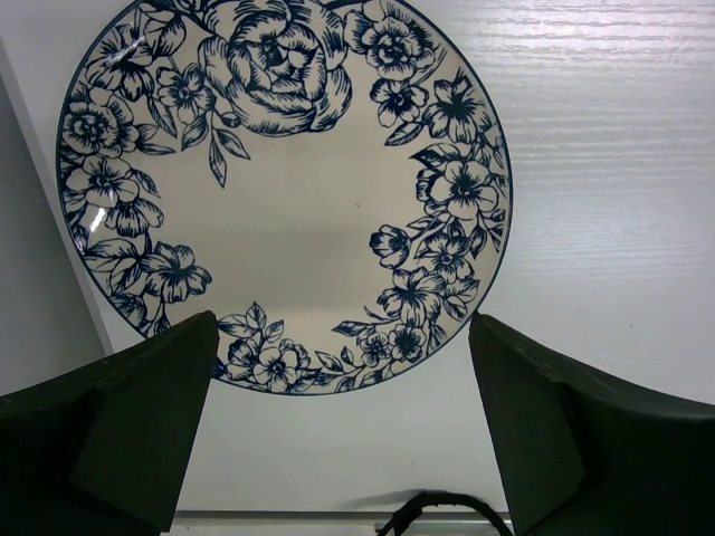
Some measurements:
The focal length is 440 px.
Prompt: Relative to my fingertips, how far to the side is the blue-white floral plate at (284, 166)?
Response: 0.031 m to the left.

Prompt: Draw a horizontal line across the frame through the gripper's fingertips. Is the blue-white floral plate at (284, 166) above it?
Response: Yes.

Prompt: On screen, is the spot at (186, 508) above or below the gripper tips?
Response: In the photo, the spot at (186, 508) is below the gripper tips.

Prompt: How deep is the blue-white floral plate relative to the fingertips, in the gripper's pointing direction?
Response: 0.096 m in the pointing direction.

